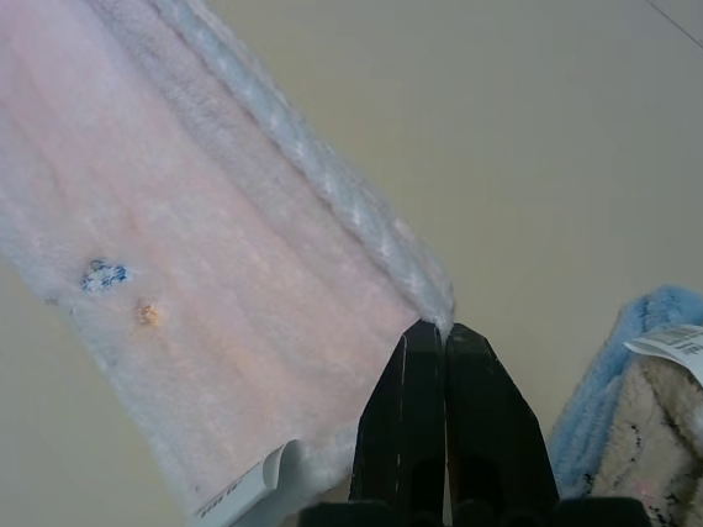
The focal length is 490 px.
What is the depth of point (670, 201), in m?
0.248
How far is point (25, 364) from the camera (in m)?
0.146
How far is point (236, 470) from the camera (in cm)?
13.6
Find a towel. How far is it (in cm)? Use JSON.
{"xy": [242, 286], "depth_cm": 15.5}
